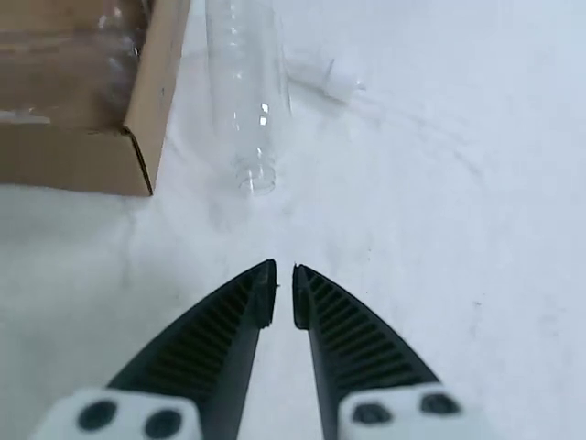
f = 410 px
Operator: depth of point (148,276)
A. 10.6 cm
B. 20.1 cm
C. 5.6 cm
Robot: B. 20.1 cm
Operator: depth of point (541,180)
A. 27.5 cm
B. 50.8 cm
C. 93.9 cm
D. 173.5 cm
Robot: A. 27.5 cm
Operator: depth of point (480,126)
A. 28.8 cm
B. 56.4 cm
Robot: A. 28.8 cm
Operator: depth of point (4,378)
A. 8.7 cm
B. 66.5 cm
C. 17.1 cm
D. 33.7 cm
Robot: C. 17.1 cm
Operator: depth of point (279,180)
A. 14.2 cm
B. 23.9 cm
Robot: B. 23.9 cm
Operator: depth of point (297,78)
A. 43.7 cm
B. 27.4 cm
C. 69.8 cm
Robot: B. 27.4 cm
